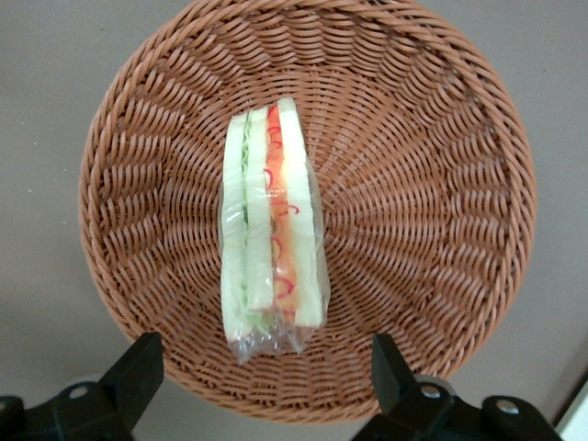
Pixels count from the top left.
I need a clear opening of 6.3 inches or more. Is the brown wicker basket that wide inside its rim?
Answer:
Yes.
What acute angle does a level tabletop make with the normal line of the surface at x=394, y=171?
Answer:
86°.
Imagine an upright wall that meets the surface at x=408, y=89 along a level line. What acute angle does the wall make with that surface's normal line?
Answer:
68°.
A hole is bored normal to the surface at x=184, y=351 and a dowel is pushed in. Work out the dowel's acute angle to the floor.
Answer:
30°.
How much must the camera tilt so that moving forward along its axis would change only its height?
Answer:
12°.
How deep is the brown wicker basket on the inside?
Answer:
1.8 inches.
